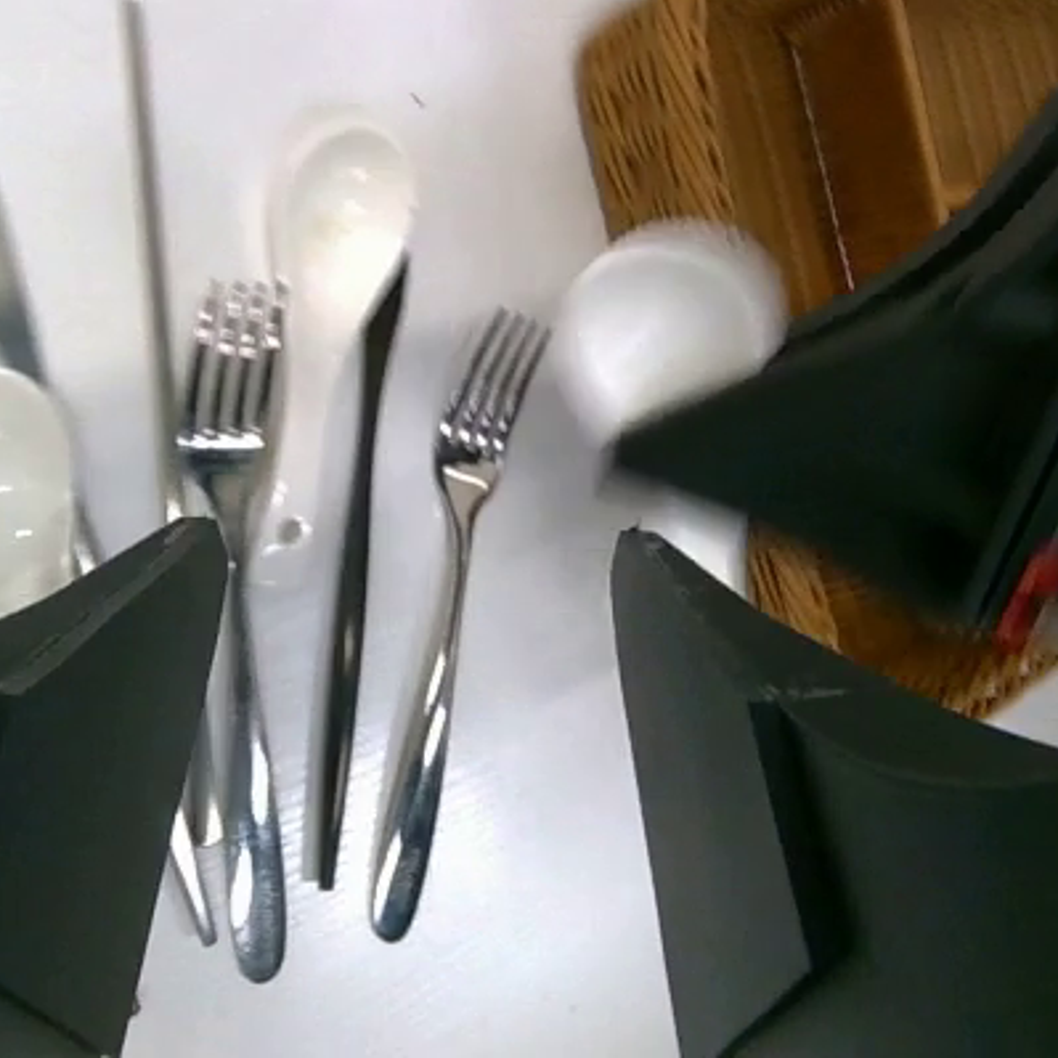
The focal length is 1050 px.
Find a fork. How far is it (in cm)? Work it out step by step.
Position in the image: (470, 441)
Edge pixels: (371, 912), (508, 315)
Apparent size = sqrt((508 - 371)^2 + (912 - 315)^2) = 613 px
Actual size: about 19.1 cm
Depth = focal length * actual size / apparent size = 1050 * 19.1 / 613 = 32.7 cm
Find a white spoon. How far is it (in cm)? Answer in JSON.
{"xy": [340, 194], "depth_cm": 30.5}
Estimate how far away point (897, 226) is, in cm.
40.6
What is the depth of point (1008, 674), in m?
0.387
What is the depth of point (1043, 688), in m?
0.504
